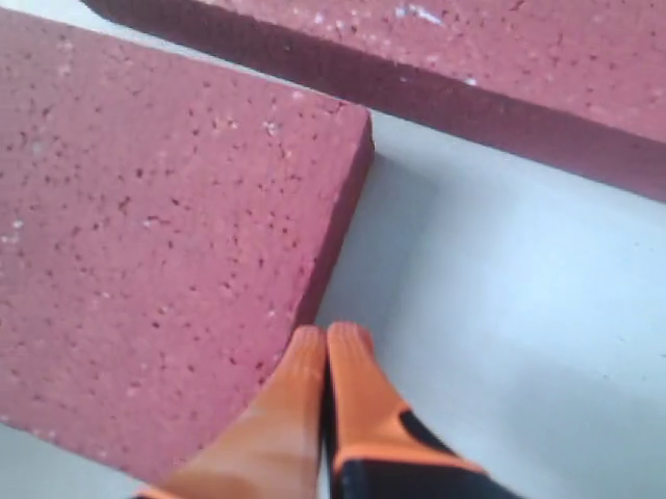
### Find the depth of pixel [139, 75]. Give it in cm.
15 cm.

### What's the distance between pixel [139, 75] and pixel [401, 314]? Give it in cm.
11 cm.

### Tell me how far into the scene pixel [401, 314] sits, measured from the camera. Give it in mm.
183 mm.

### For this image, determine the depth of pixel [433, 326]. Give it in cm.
18 cm.

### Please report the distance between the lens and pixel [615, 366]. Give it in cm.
17 cm.

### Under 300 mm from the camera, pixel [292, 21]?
Yep.

